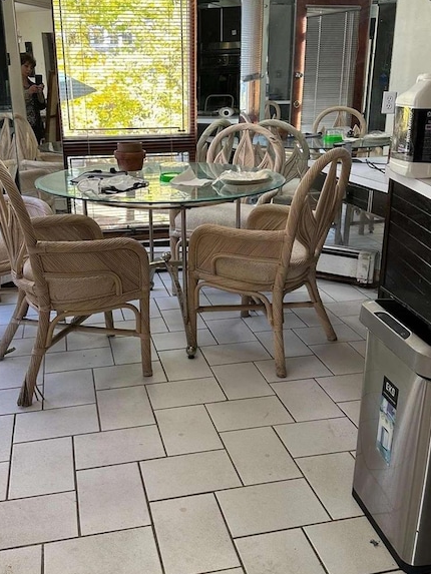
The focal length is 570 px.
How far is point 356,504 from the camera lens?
71.0 inches

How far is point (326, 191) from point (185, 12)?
203cm

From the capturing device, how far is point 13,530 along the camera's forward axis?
168 centimetres

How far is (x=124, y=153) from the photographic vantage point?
286 cm

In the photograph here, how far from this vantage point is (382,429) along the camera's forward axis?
158 centimetres

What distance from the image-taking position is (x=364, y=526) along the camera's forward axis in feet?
5.63

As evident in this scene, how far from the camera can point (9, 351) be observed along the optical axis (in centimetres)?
276

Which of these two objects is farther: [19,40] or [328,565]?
[19,40]

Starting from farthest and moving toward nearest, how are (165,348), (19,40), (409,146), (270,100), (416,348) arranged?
(270,100) → (19,40) → (165,348) → (409,146) → (416,348)

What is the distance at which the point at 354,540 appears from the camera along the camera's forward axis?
1665 millimetres

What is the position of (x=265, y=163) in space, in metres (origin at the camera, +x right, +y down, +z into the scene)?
(0.30, -0.76, 3.50)

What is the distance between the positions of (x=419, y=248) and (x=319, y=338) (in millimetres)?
1128

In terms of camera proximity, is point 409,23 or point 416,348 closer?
point 416,348

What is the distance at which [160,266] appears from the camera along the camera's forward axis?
3.37 metres

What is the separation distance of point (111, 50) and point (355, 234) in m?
2.02

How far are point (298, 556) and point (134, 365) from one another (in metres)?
1.26

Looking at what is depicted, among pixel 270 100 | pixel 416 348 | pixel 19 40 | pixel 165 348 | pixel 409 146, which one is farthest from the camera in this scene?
pixel 270 100

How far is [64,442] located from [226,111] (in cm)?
266

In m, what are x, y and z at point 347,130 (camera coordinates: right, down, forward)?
(0.94, -1.12, 4.08)

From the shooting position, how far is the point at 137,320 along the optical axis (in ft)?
8.12

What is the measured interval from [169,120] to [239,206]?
4.31ft

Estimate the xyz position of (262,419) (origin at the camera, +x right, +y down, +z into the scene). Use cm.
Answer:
(18, 51, 224)

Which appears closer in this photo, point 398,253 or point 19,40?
point 398,253
